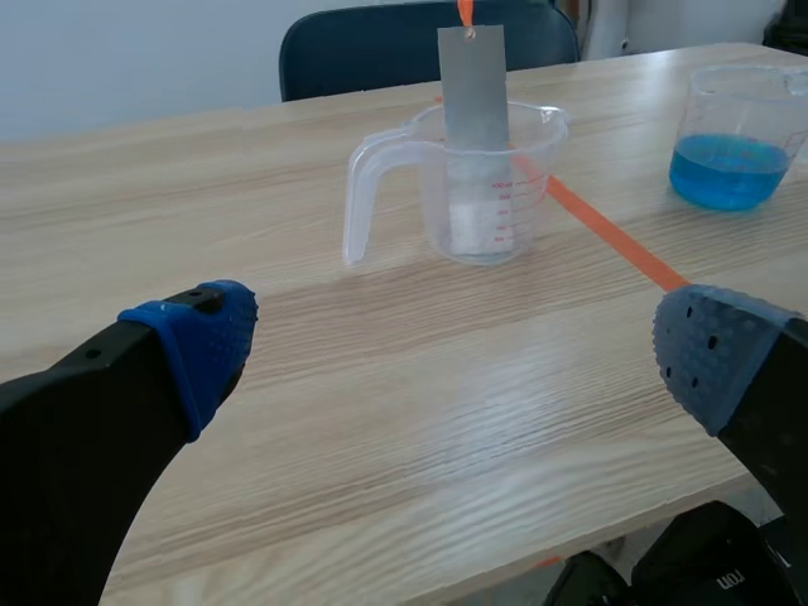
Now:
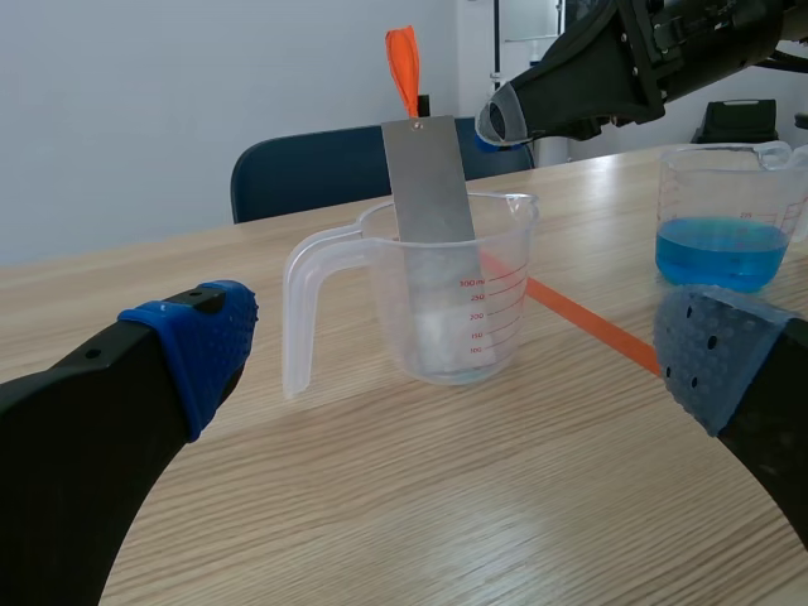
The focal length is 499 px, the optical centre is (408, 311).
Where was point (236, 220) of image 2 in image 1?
[284, 97]
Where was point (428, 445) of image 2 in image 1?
[454, 308]
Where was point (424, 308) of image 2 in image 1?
[461, 202]
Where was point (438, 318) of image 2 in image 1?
[471, 210]
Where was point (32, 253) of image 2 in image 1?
[74, 110]
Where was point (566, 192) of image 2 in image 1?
[605, 92]
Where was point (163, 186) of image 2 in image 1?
[199, 47]
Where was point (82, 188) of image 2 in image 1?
[119, 44]
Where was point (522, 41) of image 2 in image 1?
out of view
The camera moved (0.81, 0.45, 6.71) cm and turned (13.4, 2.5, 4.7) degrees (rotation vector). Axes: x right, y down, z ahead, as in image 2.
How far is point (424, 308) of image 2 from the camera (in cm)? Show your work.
Same point in image 1: (461, 202)
Lens distortion: small
With the camera's turn undone = (461, 202) rotated by (-13.4, -2.5, -4.7) degrees = (434, 317)
Disparity in x = 434 - 424 = 10 px
Pixels from centre = 434 - 408 = 26 px
Depth = (focal length * move right - pixels from centre * move ahead) / disparity = (499 * 0.81 - 26 * 6.71) / 10 = (404.19 - 174.46) / 10 = 229.73 / 10 = 23.0 cm
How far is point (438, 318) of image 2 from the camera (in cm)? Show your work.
Same point in image 1: (471, 210)
Lens distortion: small
With the camera's turn undone = (471, 210) rotated by (-13.4, -2.5, -4.7) degrees = (444, 324)
Disparity in x = 444 - 438 = 6 px, too small to triangulate
Estimated depth ≈ 23.7 cm
